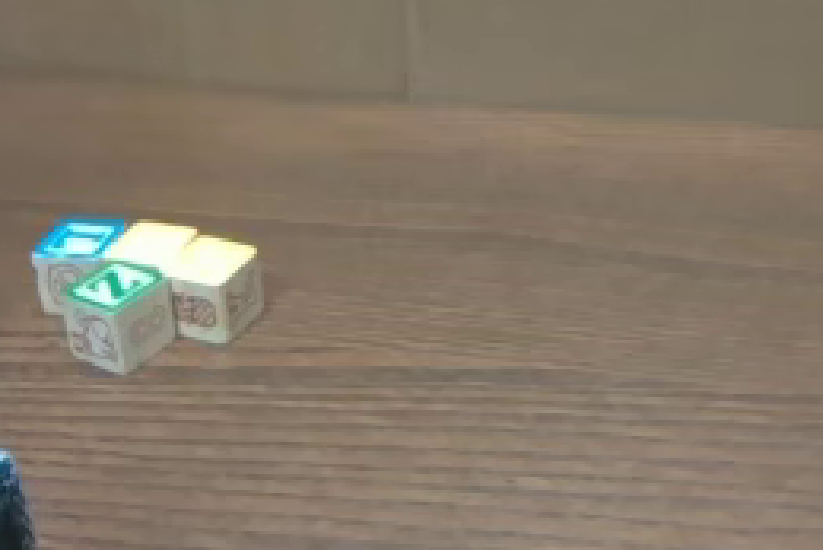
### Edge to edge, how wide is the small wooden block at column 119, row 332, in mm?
38 mm or so.

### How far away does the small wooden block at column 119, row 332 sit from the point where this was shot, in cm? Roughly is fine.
Approximately 40 cm.

